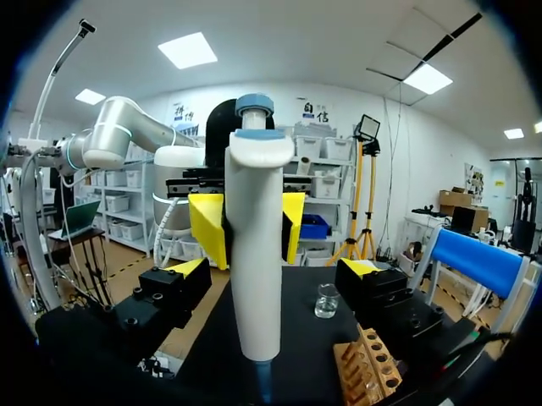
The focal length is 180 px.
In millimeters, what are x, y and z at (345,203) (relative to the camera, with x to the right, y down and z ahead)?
(761, 57, 1810)

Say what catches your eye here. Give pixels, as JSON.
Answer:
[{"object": "small clear beaker", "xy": [327, 299]}]

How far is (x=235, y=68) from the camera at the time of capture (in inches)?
75.10

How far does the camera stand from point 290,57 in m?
1.654

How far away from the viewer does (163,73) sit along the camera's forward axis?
173.4 cm

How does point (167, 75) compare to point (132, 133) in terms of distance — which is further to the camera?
point (167, 75)

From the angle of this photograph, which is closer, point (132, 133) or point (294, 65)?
point (132, 133)

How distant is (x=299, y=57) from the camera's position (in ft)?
5.427

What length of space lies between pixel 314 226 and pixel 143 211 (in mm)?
2141

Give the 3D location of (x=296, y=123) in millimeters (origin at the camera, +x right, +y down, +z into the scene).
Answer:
(299, -1020, 2269)

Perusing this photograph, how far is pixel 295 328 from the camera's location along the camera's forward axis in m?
0.350

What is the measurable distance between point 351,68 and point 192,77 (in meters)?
2.232

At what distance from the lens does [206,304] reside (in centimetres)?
132.6

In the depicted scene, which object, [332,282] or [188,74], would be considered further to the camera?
[188,74]

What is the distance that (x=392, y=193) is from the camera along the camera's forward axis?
7.440ft

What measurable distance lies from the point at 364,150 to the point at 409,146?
1140 mm

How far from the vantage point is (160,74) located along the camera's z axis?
5.679 ft

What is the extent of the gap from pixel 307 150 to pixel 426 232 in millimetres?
2443
